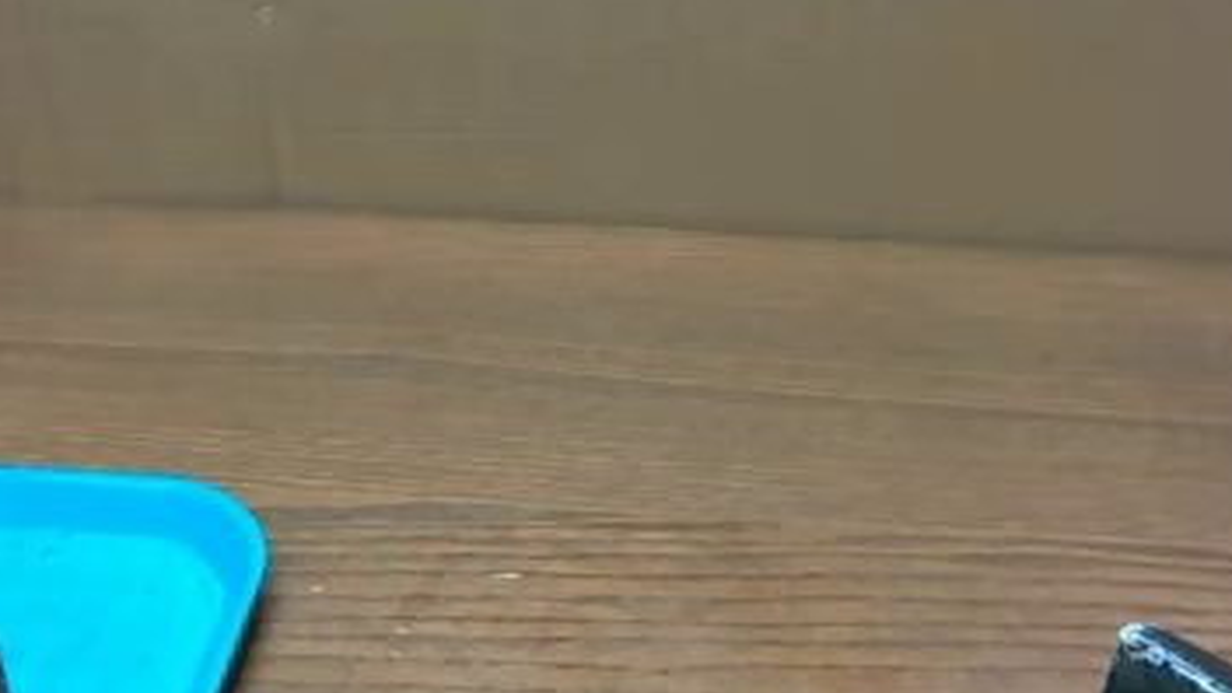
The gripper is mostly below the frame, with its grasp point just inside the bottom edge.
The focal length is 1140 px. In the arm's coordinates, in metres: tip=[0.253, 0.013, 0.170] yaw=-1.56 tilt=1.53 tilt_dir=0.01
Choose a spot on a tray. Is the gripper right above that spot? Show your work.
Tray: pixel (103, 589)
Going straight down, the gripper lands: below the image
Error right in the image ≈ -0.136 m
Error up in the image ≈ 0.204 m
Image right, in the arm's axes = (cos(yaw), sin(yaw)) = (cos(-1.56), sin(-1.56)) = (0.011, -1.000)
Image up, in the arm's axes = (-sin(yaw), cos(yaw)) = (1.000, 0.011)
Move = error right × image right + error up × image up = -0.136 × (0.011, -1.000) + 0.204 × (1.000, 0.011) = (0.203, 0.138) m
New position = tip + move = (0.253, 0.013) + (0.203, 0.138) = (0.456, 0.151) m
Distance to move = √(0.203² + 0.138²) = 0.245 m
Lined up (within 0.02 m)? 0.245 ≥ 0.02, so no
